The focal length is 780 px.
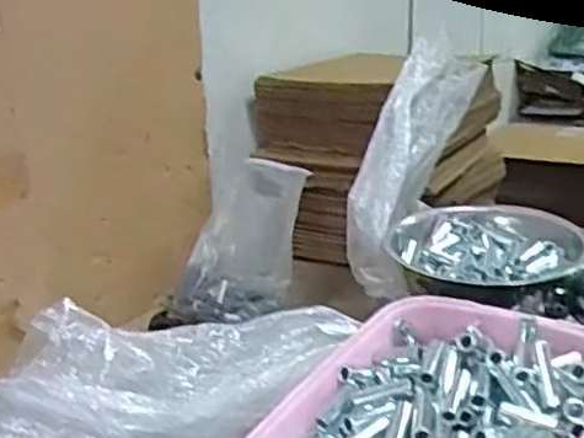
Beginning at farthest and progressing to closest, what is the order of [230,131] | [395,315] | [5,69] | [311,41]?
[311,41], [230,131], [5,69], [395,315]

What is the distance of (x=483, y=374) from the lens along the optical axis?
2.112 feet

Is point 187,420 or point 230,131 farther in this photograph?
point 230,131

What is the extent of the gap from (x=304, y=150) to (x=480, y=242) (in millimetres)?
436

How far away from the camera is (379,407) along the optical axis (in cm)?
65.4

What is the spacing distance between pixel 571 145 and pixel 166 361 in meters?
2.09

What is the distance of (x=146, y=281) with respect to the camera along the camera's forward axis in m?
1.22

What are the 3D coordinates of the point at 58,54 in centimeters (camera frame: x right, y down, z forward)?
(-32.0, -22.5, 107.0)

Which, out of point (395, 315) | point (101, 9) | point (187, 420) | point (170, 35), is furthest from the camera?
point (170, 35)

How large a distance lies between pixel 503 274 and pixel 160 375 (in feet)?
1.49

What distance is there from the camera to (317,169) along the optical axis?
137.5 cm

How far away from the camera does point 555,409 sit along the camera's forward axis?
60.2cm

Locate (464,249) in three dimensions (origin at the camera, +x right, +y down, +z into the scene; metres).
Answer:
(0.231, 0.040, 1.039)

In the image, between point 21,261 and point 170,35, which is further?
point 170,35

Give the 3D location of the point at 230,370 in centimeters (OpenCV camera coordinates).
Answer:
(-6.0, 14.7, 75.5)

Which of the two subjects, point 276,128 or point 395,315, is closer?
point 395,315

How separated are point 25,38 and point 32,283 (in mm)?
324

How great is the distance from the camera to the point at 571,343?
667 mm

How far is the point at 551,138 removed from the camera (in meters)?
2.57

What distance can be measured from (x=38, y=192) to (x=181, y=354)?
0.43m

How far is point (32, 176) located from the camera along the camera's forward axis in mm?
1042

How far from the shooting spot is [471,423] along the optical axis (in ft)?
2.00

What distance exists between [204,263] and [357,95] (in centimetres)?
42.3
